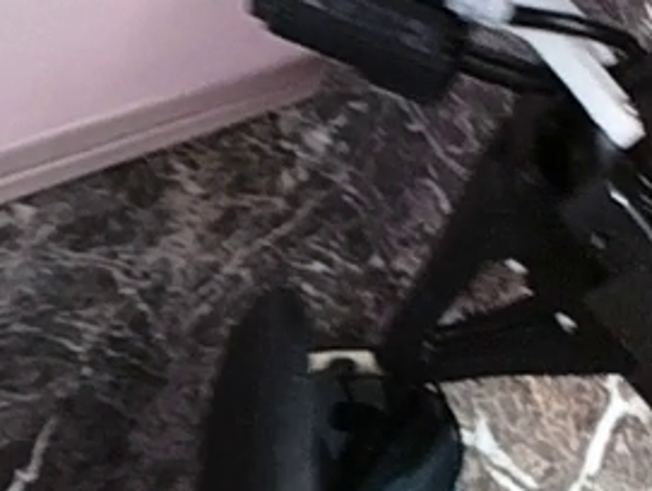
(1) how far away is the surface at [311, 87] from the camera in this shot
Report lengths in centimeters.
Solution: 30.4 centimeters
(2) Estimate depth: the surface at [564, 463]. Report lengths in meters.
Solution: 0.266 meters
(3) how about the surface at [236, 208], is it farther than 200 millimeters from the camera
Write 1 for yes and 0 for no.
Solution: 1
